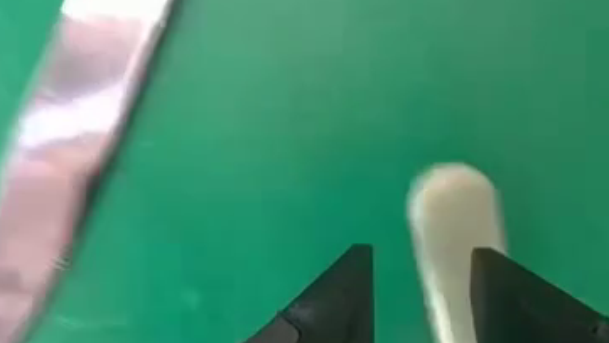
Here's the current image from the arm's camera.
### Do the gripper's fingertips sit within 4 cm of the silver-bladed knife at (x=49, y=169), measured in a straight line? (Y/N)
N

### which way would the cream handle at (x=452, y=230) have to go, left or right, to be in the middle of the frame horizontally?
left

### For reaching the silver-bladed knife at (x=49, y=169), does the cream handle at (x=452, y=230) go up or down in the picture?
up

